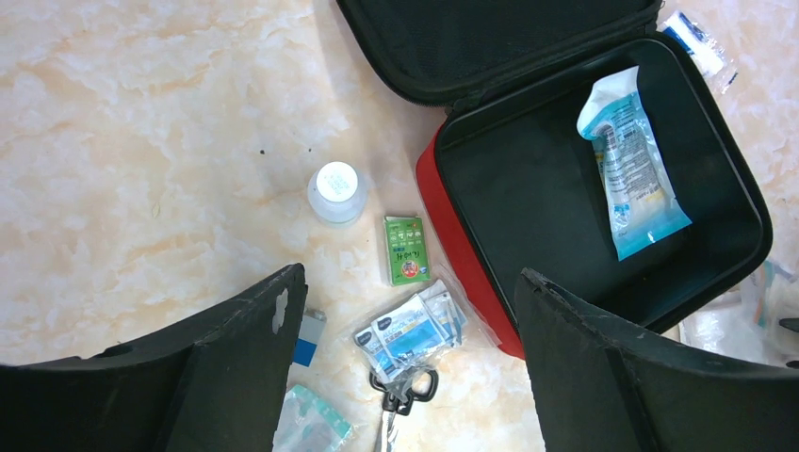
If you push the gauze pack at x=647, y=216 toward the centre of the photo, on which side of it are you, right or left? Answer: Right
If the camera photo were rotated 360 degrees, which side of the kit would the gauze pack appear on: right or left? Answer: Right
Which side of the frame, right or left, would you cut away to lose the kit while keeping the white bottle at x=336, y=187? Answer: Right
